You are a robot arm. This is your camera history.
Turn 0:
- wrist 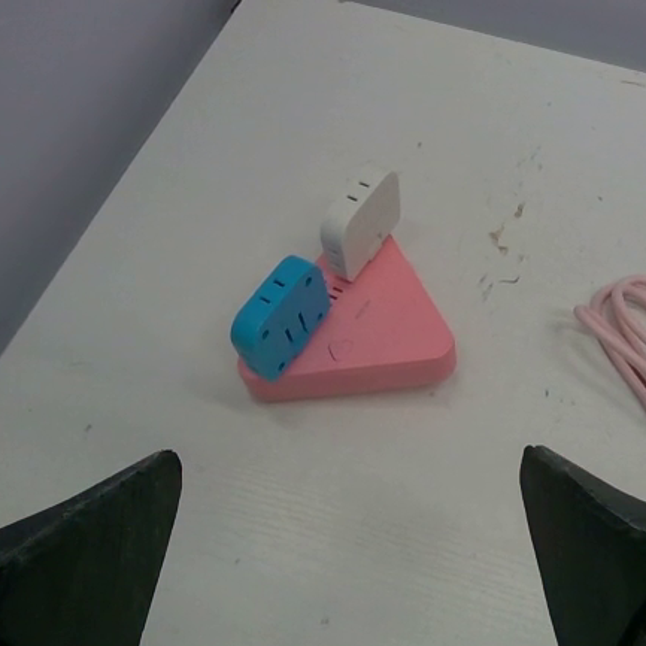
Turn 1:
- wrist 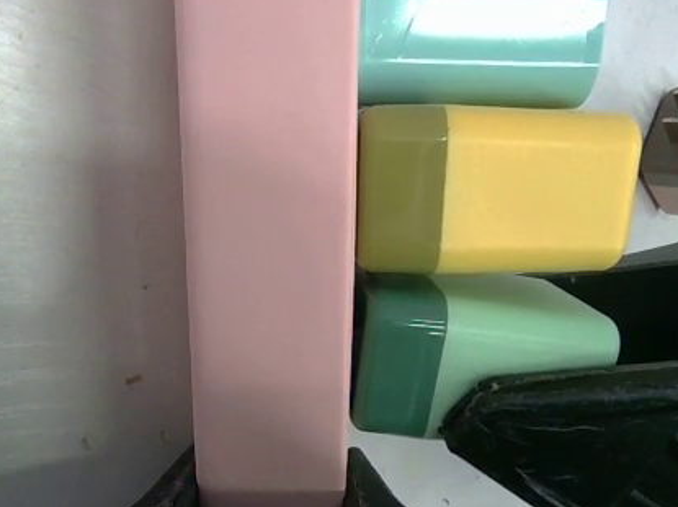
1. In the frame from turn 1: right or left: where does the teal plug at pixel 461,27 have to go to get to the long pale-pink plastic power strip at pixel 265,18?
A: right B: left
B
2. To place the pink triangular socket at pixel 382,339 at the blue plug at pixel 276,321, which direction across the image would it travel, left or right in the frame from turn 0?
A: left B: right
A
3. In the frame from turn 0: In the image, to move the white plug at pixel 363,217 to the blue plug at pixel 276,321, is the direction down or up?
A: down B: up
A
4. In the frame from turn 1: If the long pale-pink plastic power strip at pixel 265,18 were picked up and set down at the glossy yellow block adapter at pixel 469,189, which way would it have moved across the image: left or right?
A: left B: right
B
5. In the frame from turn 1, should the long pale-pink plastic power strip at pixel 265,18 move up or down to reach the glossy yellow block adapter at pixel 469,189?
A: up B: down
B
